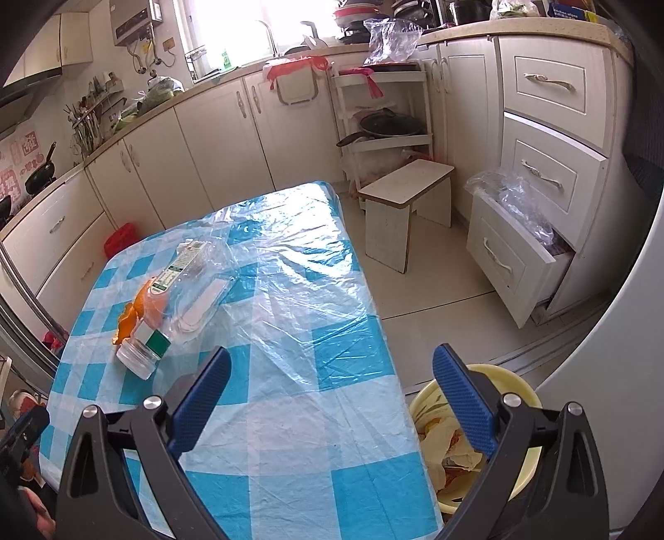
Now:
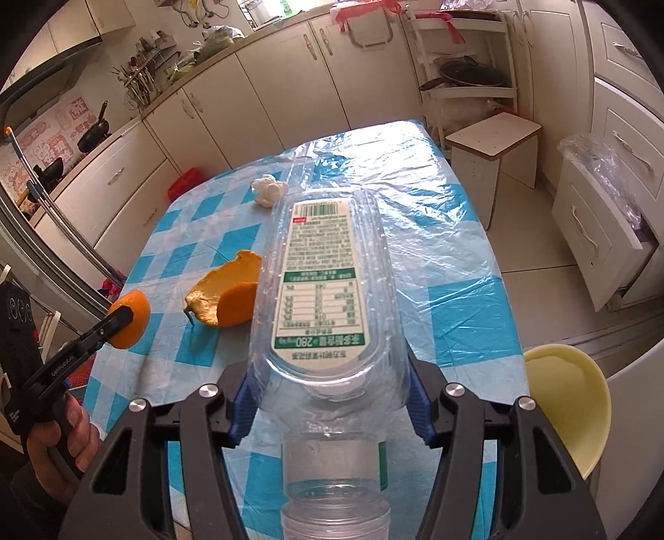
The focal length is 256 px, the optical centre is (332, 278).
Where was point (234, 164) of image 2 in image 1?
[166, 223]
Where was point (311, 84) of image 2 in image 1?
[239, 142]
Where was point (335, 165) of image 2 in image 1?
[246, 230]
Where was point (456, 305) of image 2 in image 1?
[334, 342]
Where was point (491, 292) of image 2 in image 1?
[364, 328]
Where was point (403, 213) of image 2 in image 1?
[296, 270]
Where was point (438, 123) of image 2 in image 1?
[356, 176]
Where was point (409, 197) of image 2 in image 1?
[303, 256]
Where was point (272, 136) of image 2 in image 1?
[201, 194]
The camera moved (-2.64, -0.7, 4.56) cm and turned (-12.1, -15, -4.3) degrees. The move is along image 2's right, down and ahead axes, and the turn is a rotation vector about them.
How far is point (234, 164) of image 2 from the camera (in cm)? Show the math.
Match in image 1: (166, 223)
Lens distortion: too large to triangulate
Depth by eye ≈ 127.9 cm
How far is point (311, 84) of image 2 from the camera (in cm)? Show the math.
Match in image 1: (239, 142)
Lens distortion: too large to triangulate
Depth by eye ≈ 88.7 cm
